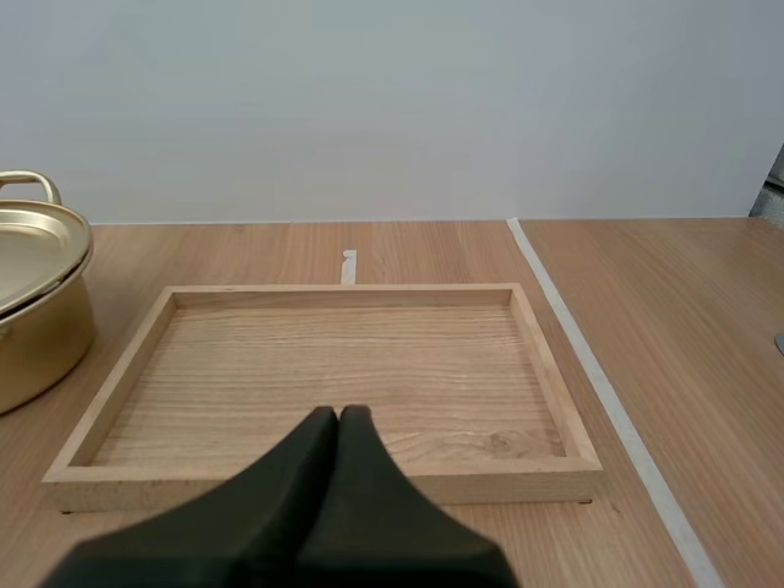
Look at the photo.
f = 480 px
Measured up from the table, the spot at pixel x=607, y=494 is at 0 mm.
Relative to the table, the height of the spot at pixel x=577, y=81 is 134 mm.
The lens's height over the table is 218 mm.
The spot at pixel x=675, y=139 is 83 mm above the table.
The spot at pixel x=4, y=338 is 56 mm above the table.
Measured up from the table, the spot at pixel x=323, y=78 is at 136 mm.
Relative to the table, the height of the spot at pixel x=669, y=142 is 81 mm.
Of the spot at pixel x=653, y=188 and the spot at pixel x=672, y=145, the spot at pixel x=672, y=145 is higher.
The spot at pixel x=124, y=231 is 0 mm above the table.
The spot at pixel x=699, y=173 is 50 mm above the table.
